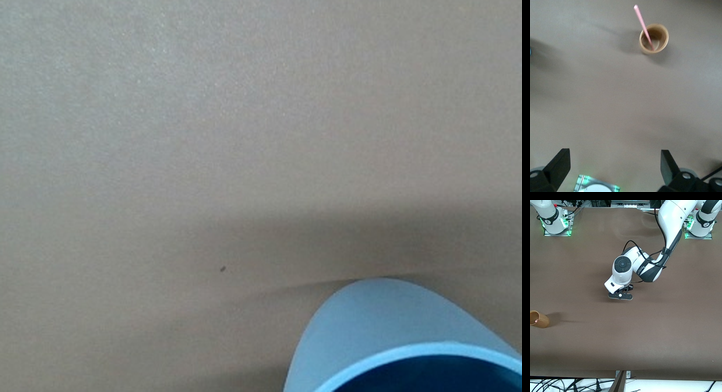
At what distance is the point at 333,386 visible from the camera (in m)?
0.117

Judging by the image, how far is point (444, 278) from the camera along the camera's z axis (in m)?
0.211

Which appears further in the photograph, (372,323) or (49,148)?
(49,148)

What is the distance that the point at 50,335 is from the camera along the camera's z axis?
21.7 centimetres

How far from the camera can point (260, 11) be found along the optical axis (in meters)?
0.199

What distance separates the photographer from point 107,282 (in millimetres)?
214

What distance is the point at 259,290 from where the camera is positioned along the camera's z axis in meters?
0.213

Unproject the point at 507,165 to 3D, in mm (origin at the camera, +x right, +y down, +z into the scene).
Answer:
(96, -12, 203)

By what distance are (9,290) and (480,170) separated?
188 mm

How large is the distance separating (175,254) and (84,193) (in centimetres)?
4.1

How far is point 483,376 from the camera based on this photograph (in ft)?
0.590

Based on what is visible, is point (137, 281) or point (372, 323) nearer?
point (372, 323)

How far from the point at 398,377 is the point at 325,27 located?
0.479 ft

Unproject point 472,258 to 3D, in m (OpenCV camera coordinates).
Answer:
(0.085, 0.025, 0.209)

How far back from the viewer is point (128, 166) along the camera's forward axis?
0.208m

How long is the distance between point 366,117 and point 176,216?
0.081m

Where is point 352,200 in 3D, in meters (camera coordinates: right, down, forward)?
(0.036, 0.002, 0.208)

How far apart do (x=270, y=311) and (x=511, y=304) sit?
0.326 ft

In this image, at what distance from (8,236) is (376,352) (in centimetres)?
15.5

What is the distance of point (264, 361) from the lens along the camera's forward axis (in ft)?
0.708
